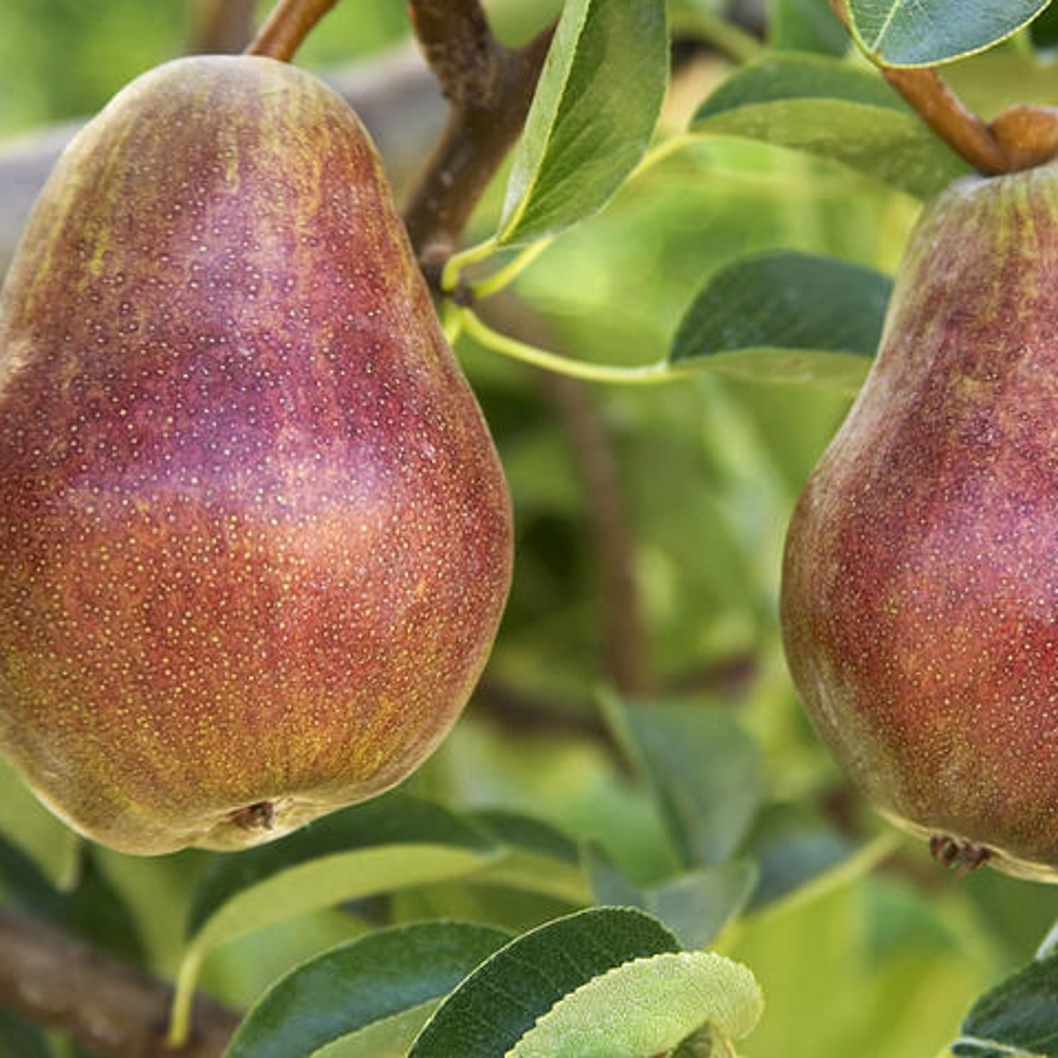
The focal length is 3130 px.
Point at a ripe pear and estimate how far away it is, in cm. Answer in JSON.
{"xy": [217, 479], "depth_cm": 35.1}
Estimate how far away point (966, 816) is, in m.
0.372
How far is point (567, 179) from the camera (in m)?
0.369
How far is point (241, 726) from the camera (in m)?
0.353
